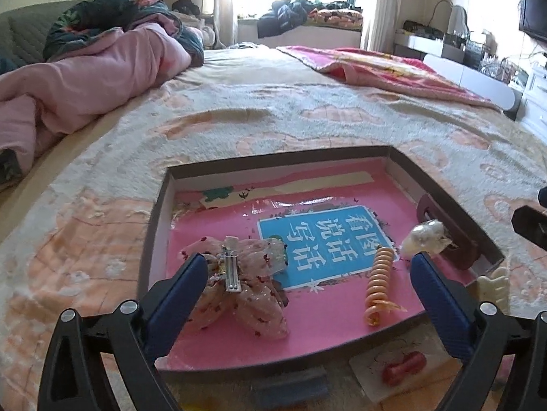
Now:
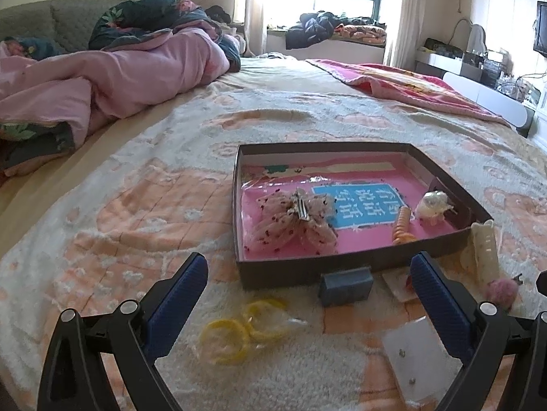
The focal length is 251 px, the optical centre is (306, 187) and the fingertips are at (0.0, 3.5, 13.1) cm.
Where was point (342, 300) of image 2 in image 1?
[289, 407]
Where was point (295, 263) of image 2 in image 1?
[218, 371]
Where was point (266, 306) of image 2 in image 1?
out of view
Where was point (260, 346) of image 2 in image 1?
out of view
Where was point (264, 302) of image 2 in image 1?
[186, 408]
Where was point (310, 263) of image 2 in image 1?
[238, 370]
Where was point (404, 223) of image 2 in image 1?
[384, 278]
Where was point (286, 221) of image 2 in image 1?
[209, 295]
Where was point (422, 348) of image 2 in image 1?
out of view
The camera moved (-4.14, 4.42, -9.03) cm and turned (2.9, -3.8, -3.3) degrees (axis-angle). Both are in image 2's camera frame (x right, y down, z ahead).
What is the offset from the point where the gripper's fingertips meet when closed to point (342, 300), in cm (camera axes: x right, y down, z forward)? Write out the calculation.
In image 1: (289, 407)
Lens distortion: too large to triangulate
Estimated depth ~ 19.2 cm
Right of the camera ~ 3.0 cm
Down from the camera ~ 9.4 cm
From the fingertips = (right, down, depth) - fingertips = (3.0, 9.4, 19.2) - (0.0, 3.5, 13.1) = (3.0, 5.9, 6.1) cm
Between the fingers? no
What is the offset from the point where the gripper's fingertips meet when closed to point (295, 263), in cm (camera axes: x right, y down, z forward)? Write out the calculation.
In image 1: (218, 371)
Lens distortion: too large to triangulate
Estimated depth ~ 19.1 cm
Right of the camera ~ -0.9 cm
Down from the camera ~ 6.0 cm
From the fingertips = (right, down, depth) - fingertips = (-0.9, 6.0, 19.1) - (0.0, 3.5, 13.1) = (-0.9, 2.5, 6.0) cm
Between the fingers? no
